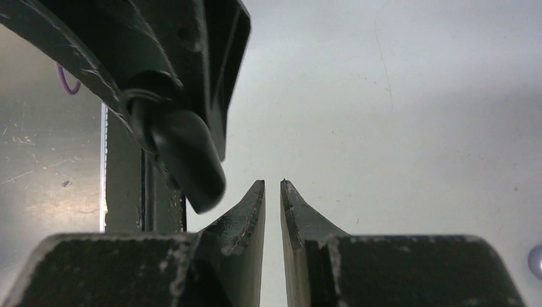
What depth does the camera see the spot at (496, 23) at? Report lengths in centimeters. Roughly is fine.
39 cm

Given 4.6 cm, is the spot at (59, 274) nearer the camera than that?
yep

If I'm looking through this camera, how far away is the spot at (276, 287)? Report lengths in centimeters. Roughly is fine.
37 cm

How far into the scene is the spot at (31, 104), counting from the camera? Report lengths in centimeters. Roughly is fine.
45 cm

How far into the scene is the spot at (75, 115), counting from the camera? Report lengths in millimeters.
435 mm

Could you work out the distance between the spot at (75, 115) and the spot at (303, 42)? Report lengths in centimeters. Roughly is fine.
38 cm

